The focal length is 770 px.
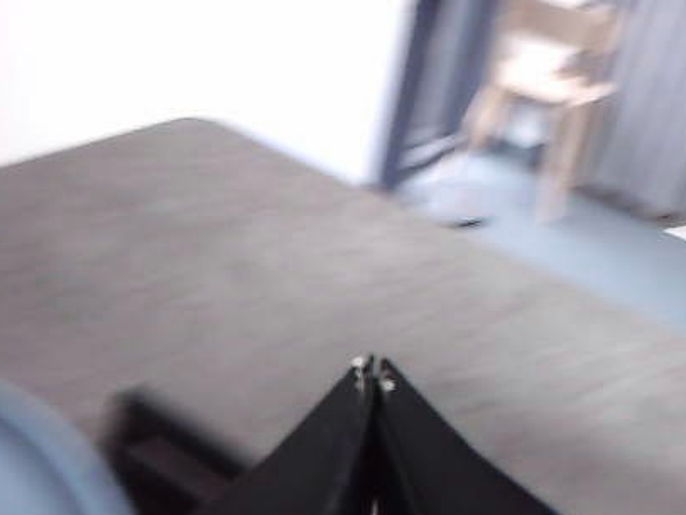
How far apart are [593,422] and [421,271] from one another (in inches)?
9.53

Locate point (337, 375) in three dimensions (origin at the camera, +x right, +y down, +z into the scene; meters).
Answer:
(-0.005, 0.098, 0.639)

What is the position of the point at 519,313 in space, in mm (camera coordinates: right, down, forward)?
(183, 58, 789)

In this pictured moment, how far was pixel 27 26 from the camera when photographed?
29.70 inches

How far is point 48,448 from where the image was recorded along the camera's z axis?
33.9cm

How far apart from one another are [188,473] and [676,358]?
0.55 metres

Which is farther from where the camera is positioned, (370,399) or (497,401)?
(497,401)

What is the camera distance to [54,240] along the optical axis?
711mm

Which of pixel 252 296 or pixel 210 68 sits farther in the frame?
pixel 210 68

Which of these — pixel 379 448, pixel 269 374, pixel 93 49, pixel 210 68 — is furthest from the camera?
pixel 210 68

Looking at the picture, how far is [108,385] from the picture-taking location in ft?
1.88

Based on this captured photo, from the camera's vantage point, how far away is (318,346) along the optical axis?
2.182 feet

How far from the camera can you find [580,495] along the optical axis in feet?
1.91

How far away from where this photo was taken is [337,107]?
140.1 centimetres

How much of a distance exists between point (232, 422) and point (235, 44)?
0.65 metres

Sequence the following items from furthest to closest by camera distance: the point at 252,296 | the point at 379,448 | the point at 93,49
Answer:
1. the point at 93,49
2. the point at 252,296
3. the point at 379,448

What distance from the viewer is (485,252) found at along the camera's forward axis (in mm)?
889

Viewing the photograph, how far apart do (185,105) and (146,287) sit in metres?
0.41

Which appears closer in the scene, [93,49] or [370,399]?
[370,399]

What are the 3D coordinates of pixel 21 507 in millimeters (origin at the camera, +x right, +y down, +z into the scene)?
(-138, 107, 341)

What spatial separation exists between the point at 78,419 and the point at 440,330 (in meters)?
0.34

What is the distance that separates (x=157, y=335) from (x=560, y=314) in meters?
0.42

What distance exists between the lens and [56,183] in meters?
0.80
